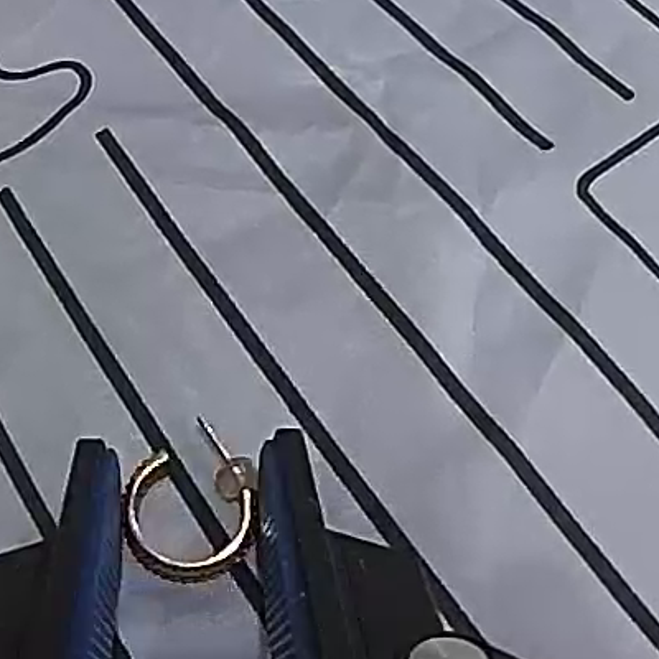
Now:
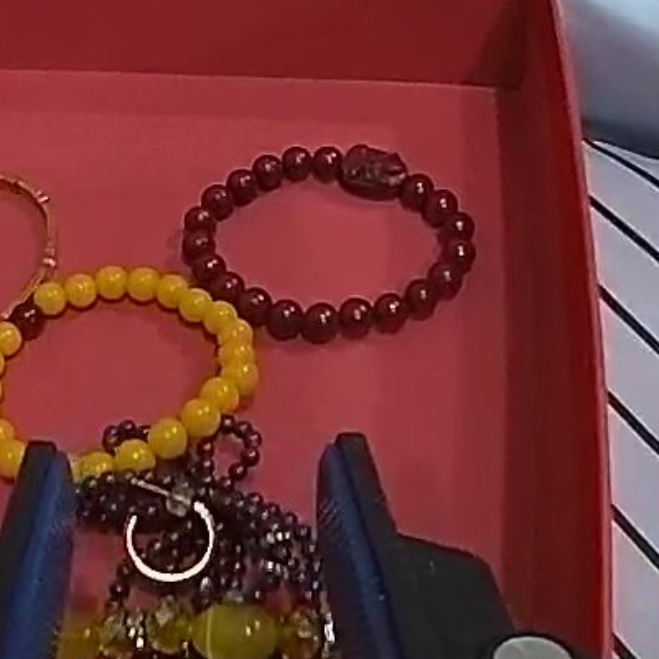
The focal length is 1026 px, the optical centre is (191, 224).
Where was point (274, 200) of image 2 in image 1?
out of view
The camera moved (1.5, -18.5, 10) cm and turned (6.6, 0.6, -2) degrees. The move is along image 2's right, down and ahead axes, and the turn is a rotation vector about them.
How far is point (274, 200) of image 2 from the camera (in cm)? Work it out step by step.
Match in image 1: out of view, so can't triangulate
Depth by eye ≈ 25.1 cm
